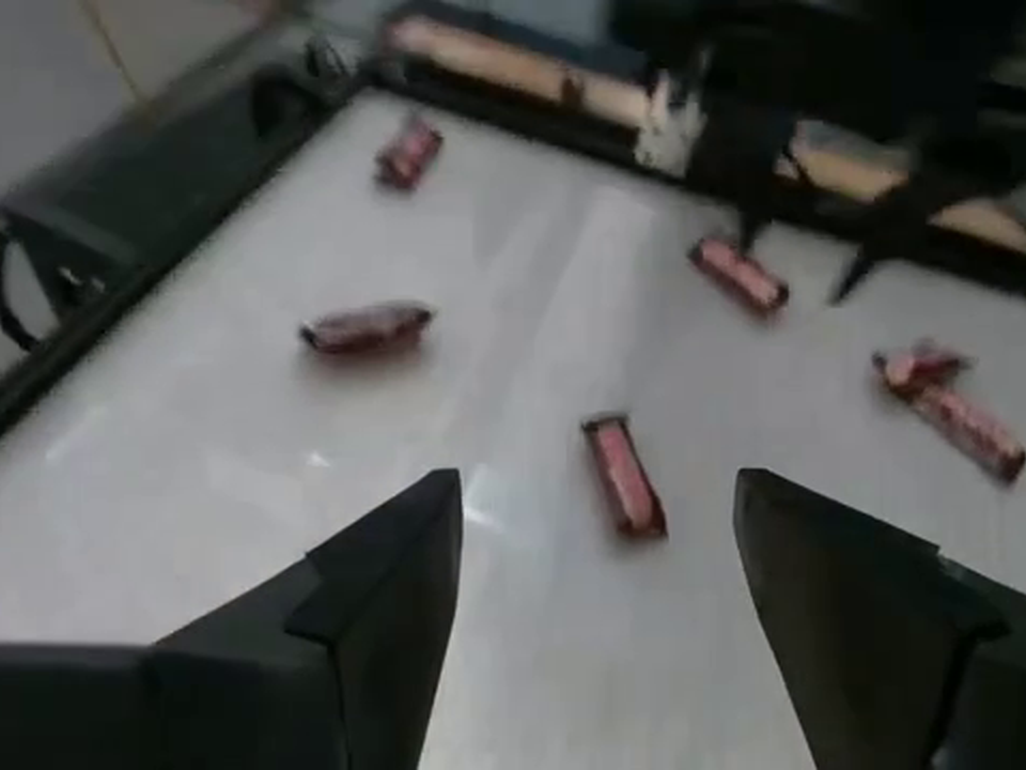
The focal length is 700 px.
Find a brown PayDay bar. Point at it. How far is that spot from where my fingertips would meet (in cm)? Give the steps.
Where the fingertips would meet: at (602, 514), depth ≈ 11.0 cm
Brown PayDay bar: at (640, 516), depth ≈ 41.7 cm
Ahead = object depth − fingertip depth = 41.7 − 11.0 = 30.7 cm
Right of the fingertips ≈ 5.1 cm
Down from the fingertips ≈ 5.5 cm
Straight-line distance = √(ahead² + right² + down²) = √(30.7² + 5.1² + 5.5²) = 31.6 cm
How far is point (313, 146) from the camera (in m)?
0.627
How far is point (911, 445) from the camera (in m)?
0.516
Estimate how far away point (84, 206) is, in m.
0.918
